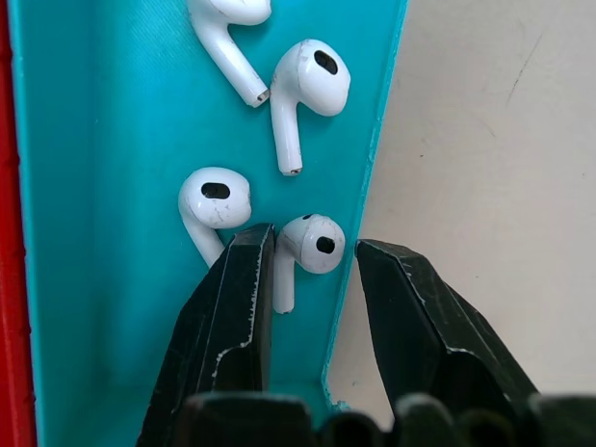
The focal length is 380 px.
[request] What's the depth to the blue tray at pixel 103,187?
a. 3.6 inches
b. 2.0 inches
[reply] a
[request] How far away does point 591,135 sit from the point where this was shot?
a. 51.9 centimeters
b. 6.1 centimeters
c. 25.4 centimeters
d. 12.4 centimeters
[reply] d
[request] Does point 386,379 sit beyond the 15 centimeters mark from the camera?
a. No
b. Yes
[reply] a
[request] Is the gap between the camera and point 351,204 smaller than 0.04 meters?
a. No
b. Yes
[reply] a
